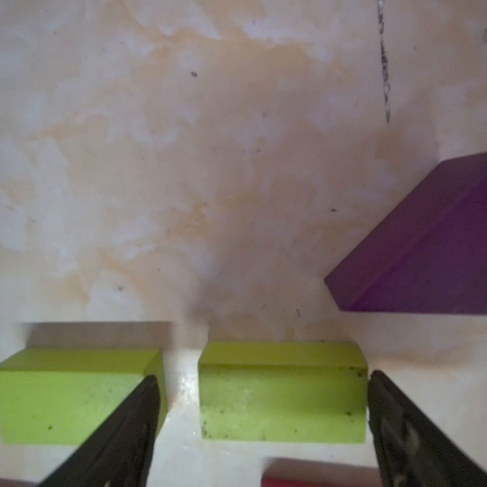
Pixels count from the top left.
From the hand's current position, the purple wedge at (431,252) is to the right.
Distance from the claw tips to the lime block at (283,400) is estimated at 0.009 m.
